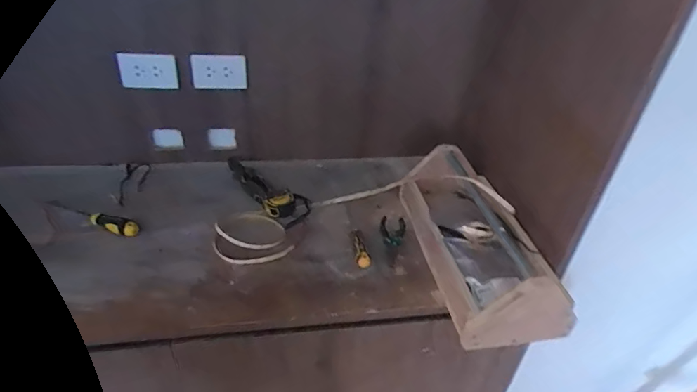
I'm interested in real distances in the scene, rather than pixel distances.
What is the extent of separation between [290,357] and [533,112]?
0.765 m

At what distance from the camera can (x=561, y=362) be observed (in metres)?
1.185

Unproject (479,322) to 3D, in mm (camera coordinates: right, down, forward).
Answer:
(216, 209, 744)

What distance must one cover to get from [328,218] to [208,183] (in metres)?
0.313

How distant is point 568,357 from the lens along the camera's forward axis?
1.179 m

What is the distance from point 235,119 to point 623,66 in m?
0.874

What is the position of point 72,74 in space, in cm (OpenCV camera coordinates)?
(-62.0, -27.3, 101.5)

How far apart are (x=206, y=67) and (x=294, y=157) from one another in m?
0.338

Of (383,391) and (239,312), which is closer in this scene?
(239,312)

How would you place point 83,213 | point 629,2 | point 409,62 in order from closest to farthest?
point 629,2 < point 83,213 < point 409,62

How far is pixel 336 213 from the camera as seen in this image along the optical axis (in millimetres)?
1040

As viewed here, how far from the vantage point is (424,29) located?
39.96 inches

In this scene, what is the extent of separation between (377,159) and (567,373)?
0.757 meters

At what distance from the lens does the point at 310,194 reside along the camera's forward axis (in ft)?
3.717

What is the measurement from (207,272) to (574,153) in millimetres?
831

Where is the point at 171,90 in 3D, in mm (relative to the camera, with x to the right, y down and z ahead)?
(-407, -242, 1042)

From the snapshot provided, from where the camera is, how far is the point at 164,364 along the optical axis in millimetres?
788

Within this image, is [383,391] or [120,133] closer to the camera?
[383,391]

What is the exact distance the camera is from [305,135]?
47.01 inches

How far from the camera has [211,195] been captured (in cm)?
107.1

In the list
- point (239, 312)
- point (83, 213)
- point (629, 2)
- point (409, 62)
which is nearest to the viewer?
point (239, 312)

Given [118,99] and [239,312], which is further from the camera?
[118,99]

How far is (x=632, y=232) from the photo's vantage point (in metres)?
1.045
